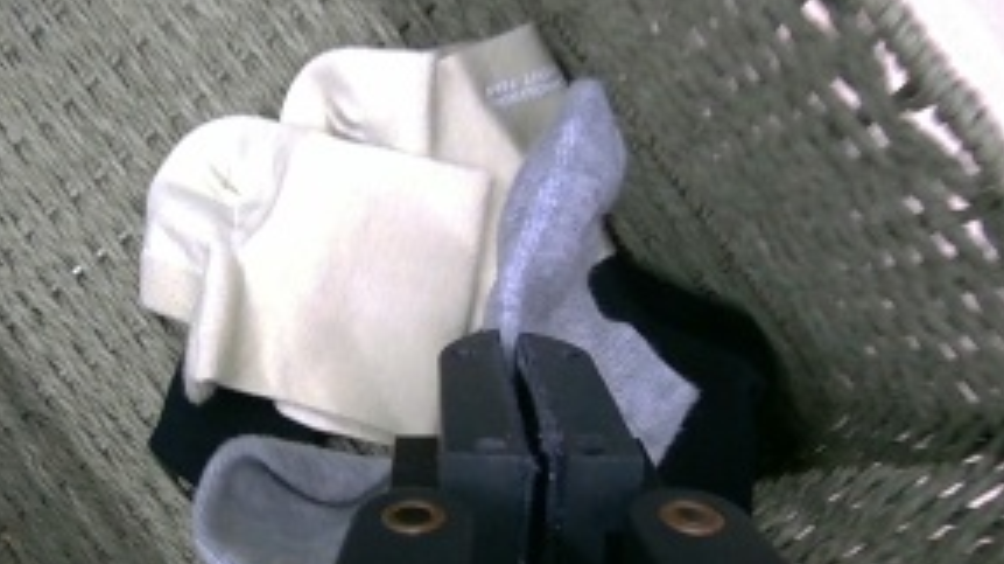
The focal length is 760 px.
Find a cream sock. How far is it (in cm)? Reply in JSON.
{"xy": [316, 236], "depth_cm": 21.8}
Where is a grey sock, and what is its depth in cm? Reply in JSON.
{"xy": [571, 176], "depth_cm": 14.5}
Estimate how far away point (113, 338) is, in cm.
24.9
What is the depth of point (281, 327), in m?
0.22
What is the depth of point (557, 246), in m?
0.14
